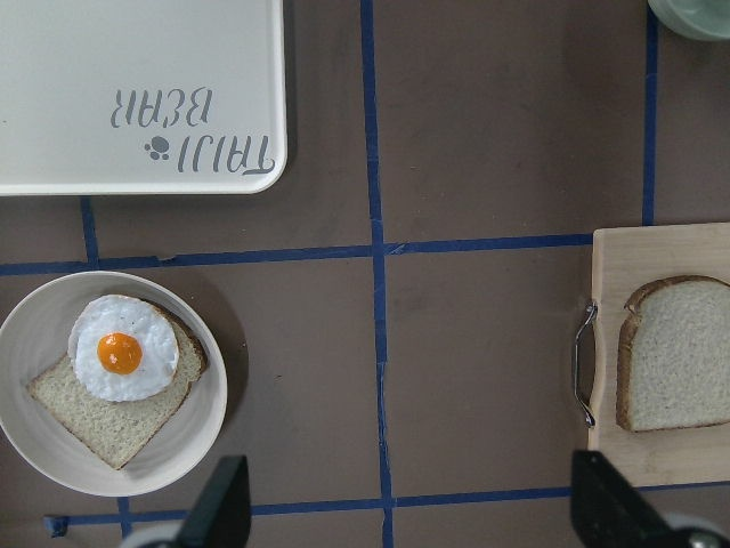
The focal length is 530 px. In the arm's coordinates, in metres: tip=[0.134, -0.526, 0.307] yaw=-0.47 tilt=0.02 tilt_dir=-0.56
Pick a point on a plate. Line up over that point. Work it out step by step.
Plate: at (34, 333)
Spot straight below the gripper: (375, 307)
Gap right in the image: about -0.293 m
Gap up in the image: about -0.015 m
Image right, in the arm's axes = (cos(yaw), sin(yaw)) = (cos(-0.47), sin(-0.47)) = (0.892, -0.453)
Image up, in the arm's axes = (-sin(yaw), cos(yaw)) = (0.453, 0.892)
Move = gap right * image right + gap up * image up = -0.293 * (0.892, -0.453) + (-0.015) * (0.453, 0.892) = (-0.268, 0.119) m
New position = tip + move = (0.134, -0.526) + (-0.268, 0.119) = (-0.134, -0.407) m
Distance to move = sqrt((-0.268)^2 + 0.119^2) = 0.293 m
Lined up to begin with (within 0.02 m)? 0.293 >= 0.02, so no
